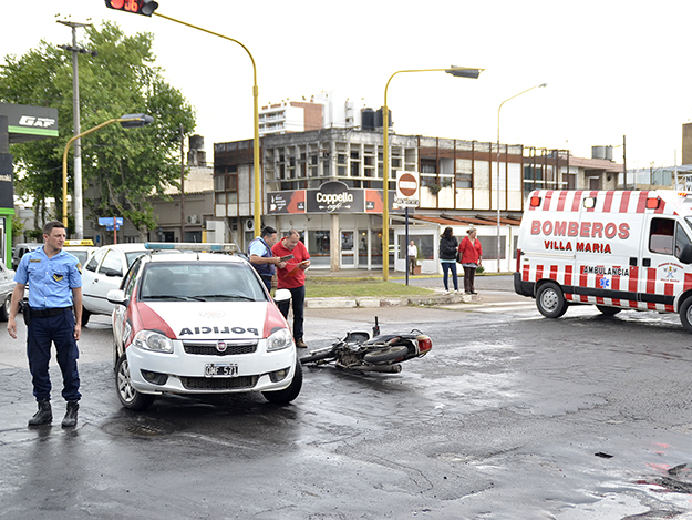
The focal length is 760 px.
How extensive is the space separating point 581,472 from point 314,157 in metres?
39.6

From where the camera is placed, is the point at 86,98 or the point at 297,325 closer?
the point at 297,325

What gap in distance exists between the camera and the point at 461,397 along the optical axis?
8510 mm

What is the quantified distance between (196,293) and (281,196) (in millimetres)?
37082

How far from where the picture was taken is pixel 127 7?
14.5 metres

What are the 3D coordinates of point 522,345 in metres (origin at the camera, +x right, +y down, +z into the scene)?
(2.90, 1.41, 12.57)

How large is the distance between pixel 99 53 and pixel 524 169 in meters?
29.7

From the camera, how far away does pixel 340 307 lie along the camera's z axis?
19.5m

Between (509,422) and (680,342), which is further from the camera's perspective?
(680,342)

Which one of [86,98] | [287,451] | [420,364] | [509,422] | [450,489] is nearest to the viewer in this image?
[450,489]

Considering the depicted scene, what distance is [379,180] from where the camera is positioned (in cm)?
4518

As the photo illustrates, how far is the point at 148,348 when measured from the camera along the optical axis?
286 inches

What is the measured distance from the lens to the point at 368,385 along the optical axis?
9.19m

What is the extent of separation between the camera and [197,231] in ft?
185

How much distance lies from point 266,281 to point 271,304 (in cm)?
367

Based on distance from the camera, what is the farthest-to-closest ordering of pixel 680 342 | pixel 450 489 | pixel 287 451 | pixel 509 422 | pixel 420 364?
pixel 680 342 > pixel 420 364 > pixel 509 422 > pixel 287 451 > pixel 450 489

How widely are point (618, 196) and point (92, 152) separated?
40.6 metres

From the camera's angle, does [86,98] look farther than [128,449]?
Yes

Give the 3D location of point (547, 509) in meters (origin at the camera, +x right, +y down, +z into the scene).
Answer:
(1.28, 1.58, 4.84)

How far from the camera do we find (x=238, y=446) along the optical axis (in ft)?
20.7

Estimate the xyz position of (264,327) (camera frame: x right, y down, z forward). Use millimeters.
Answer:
(-813, 670, 7570)

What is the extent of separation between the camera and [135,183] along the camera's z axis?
51.0m

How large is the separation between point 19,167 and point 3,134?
31.9 m
